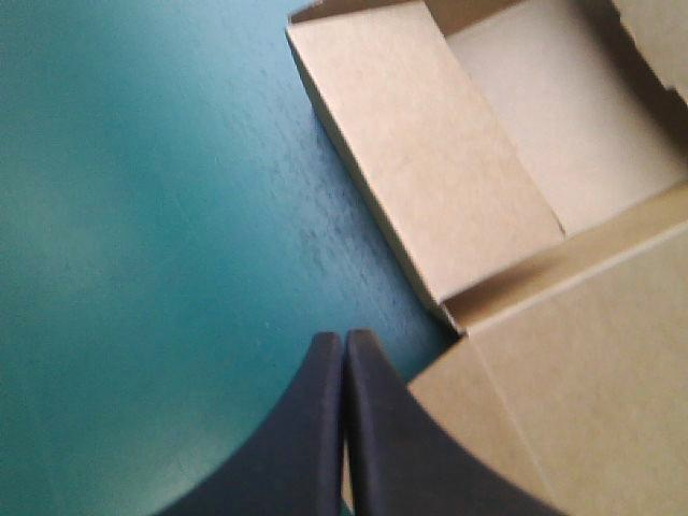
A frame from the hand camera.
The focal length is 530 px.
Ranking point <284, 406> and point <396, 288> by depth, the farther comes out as point <396, 288>.
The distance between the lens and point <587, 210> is 14.5 inches.
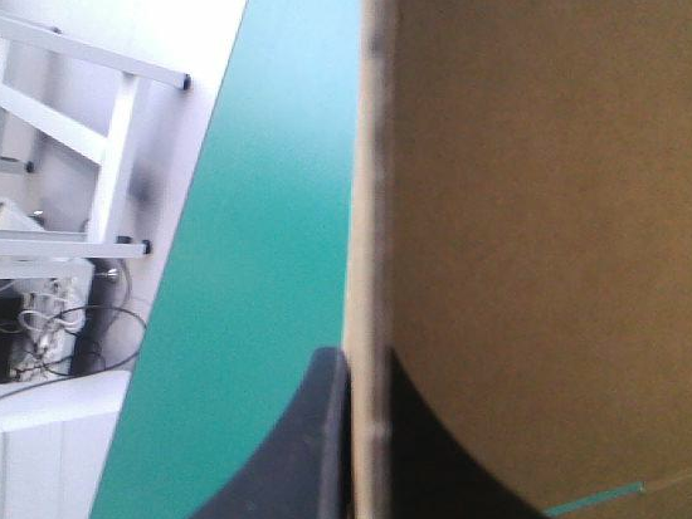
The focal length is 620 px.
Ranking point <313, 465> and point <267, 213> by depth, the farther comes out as point <267, 213>.
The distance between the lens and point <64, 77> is 104.4 inches.
